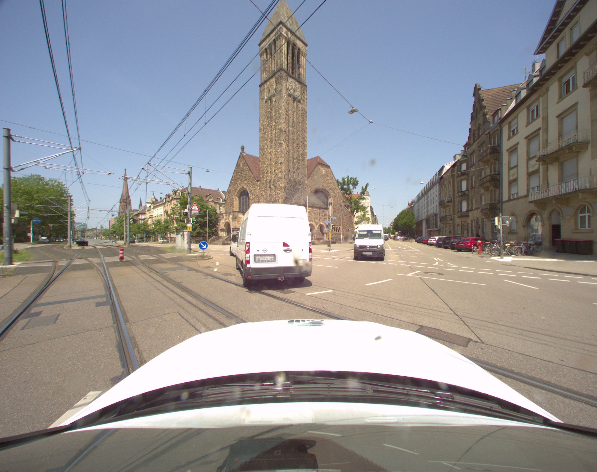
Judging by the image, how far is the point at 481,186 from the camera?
3105 cm

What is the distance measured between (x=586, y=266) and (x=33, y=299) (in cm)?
2200

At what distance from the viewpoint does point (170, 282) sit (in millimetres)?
7828

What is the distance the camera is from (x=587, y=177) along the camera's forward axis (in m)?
16.2

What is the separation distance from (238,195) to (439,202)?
5174cm

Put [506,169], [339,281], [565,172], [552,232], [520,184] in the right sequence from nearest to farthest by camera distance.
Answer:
[339,281] < [565,172] < [552,232] < [520,184] < [506,169]

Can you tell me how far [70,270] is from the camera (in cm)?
1082

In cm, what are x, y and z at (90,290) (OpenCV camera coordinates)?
(-624, 163, 656)

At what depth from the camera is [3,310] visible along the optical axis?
4882 mm

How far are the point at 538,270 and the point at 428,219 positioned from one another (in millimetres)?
64615

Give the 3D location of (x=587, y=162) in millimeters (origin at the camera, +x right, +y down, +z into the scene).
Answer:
(20682, -5141, 16198)

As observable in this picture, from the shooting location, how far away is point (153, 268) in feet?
37.3

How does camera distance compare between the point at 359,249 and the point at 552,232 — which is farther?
the point at 552,232

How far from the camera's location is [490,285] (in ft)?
22.9

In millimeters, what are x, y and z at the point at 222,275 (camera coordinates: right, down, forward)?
(-3229, 1614, 9036)

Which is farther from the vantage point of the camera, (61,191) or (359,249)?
(61,191)

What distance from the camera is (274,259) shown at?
6.44 metres

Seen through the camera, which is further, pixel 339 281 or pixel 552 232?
pixel 552 232

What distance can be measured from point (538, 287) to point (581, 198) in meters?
17.4

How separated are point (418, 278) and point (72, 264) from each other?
18.6 meters

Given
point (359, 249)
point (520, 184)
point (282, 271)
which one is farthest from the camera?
point (520, 184)

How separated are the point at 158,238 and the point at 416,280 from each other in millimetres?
73458

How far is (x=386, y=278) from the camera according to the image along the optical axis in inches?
316
